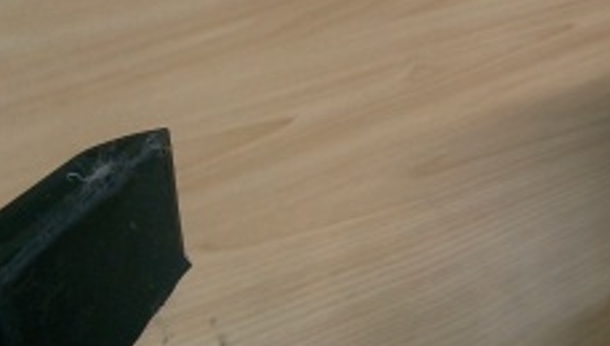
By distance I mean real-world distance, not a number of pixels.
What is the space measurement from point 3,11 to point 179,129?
0.14 m

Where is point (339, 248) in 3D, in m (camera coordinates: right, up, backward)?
(0.014, -0.029, -0.226)

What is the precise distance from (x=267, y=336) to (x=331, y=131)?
0.330 feet

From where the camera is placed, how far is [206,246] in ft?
0.76

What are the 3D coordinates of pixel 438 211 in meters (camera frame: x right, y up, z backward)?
(0.055, -0.016, -0.234)

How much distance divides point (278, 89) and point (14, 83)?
0.13 m

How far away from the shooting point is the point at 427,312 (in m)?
0.21

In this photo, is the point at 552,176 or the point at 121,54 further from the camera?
the point at 121,54

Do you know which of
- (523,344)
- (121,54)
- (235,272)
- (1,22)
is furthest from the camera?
(1,22)

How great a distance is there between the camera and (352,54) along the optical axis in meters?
0.30

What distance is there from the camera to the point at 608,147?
0.825ft

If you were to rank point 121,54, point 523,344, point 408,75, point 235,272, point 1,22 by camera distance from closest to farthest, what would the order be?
point 523,344
point 235,272
point 408,75
point 121,54
point 1,22

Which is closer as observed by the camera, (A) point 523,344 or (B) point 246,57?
(A) point 523,344

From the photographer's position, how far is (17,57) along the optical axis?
314 mm

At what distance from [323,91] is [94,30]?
132 millimetres

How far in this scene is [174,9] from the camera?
33.7 centimetres

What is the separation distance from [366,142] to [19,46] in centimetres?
18.9

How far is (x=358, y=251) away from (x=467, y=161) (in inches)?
2.66

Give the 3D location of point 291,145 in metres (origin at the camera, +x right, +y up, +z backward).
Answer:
(-0.005, 0.013, -0.263)

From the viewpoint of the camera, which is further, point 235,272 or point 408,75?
point 408,75

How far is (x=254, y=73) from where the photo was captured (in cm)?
29.8

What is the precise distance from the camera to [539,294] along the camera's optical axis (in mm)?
207

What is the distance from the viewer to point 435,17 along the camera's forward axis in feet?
1.06
